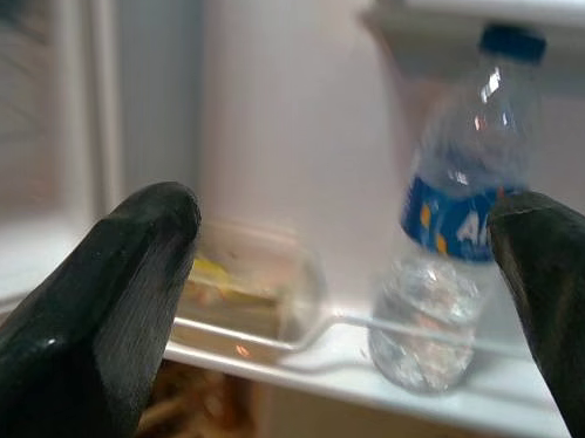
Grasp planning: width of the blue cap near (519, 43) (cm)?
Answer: 1.3 centimetres
